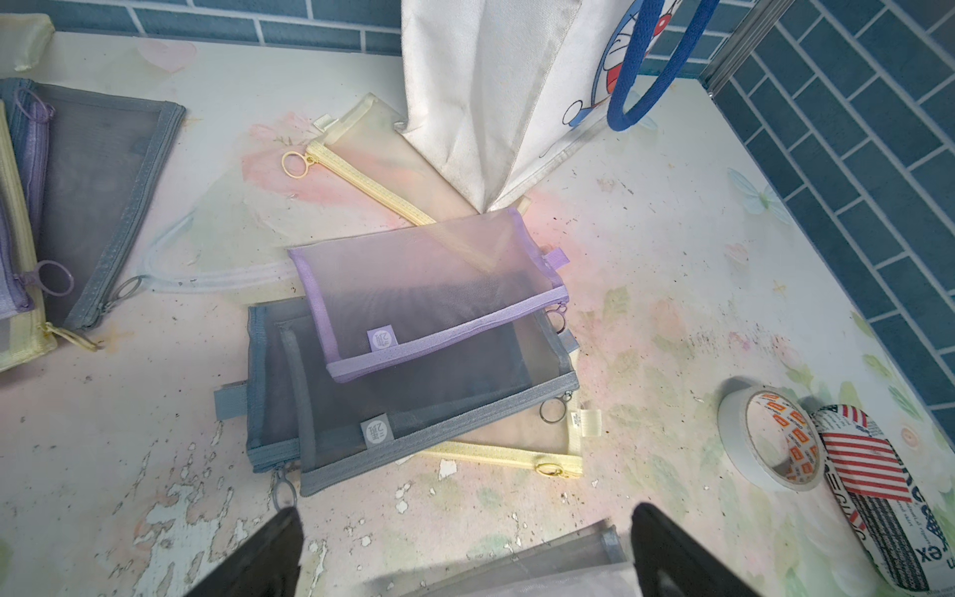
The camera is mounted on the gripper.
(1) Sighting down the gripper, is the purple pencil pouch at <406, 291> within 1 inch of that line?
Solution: nope
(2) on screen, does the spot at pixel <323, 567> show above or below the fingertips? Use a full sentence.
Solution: The spot at pixel <323, 567> appears below the fingertips in the frame.
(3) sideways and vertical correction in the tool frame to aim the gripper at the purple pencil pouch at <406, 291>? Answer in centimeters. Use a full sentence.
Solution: The sideways and vertical offset from the gripper's axis to the purple pencil pouch at <406, 291> is 5.7 centimeters to the left and 3.2 centimeters down.
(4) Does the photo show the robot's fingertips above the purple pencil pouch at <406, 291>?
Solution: Nope.
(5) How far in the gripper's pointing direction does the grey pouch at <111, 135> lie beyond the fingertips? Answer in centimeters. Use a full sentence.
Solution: Along the gripper's pointing direction, the grey pouch at <111, 135> lies ahead of the fingertips by 28.4 centimeters.
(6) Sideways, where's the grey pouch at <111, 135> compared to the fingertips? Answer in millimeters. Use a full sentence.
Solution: Centering the tool tip on the grey pouch at <111, 135> calls for a sideways translation of 326 millimeters to the left.
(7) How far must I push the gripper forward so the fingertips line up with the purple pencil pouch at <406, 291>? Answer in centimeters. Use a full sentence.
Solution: To be level with the purple pencil pouch at <406, 291>, the gripper must still advance 22.9 centimeters.
